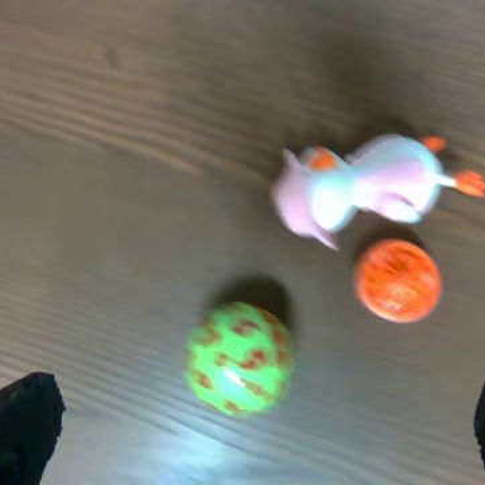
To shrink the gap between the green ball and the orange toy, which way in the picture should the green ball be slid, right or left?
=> Right
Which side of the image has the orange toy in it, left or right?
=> Right
